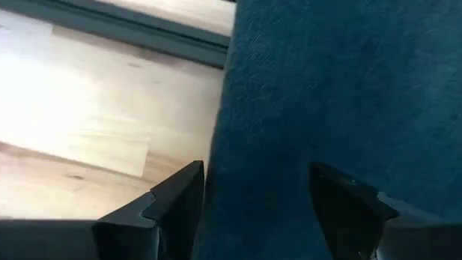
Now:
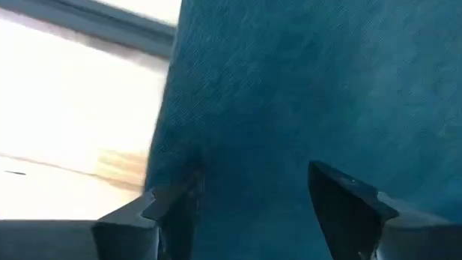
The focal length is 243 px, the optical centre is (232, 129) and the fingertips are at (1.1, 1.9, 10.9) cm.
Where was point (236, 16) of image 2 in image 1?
[291, 20]
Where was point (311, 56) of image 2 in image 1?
[366, 57]
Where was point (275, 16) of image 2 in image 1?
[329, 17]
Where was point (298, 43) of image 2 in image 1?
[353, 44]
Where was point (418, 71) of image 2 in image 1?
out of view
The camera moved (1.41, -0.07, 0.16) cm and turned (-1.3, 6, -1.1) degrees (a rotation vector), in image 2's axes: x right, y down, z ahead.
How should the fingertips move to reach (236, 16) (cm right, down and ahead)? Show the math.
In image 1: (291, 20)
Lens distortion: small
Corrected for the turn = (291, 20) rotated by (1.3, -6, 1.1) degrees = (267, 16)
Parallax in x = 267 - 236 = 31 px
Pixels from centre = 267 - 232 = 35 px
Depth = (focal length · move right - pixels from centre · move ahead) / parallax = (243 · 1.41 - 35 · 0.16) / 31 = (342.63 - 5.6) / 31 = 337.03 / 31 = 10.9 cm
Right of the camera = (x - centre x) · depth / focal length = (236 - 232) · 10.9 / 243 = 0.2 cm
Down from the camera = (y - centre y) · depth / focal length = (16 - 129) · 10.9 / 243 = -5.1 cm
Offset = (right, down, depth) - fingertips = (0.2, -5.1, 10.9) - (1.1, 1.9, 10.9) = (-0.9, -7.0, 0.0) cm
Is that point where the fingertips would close? no
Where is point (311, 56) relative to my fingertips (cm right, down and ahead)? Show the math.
In image 1: (366, 57)
Lens distortion: small
Corrected for the turn = (366, 57) rotated by (1.3, -6, 1.1) degrees = (337, 57)
Parallax in x = 337 - 311 = 26 px
Pixels from centre = 337 - 232 = 105 px
Depth = (focal length · move right - pixels from centre · move ahead) / parallax = (243 · 1.41 - 105 · 0.16) / 26 = (342.63 - 16.8) / 26 = 325.83 / 26 = 12.5 cm
Right of the camera = (x - centre x) · depth / focal length = (311 - 232) · 12.5 / 243 = 4.1 cm
Down from the camera = (y - centre y) · depth / focal length = (56 - 129) · 12.5 / 243 = -3.8 cm
Offset = (right, down, depth) - fingertips = (4.1, -3.8, 12.5) - (1.1, 1.9, 10.9) = (3.0, -5.7, 1.6) cm
Is that point where the fingertips would close? no
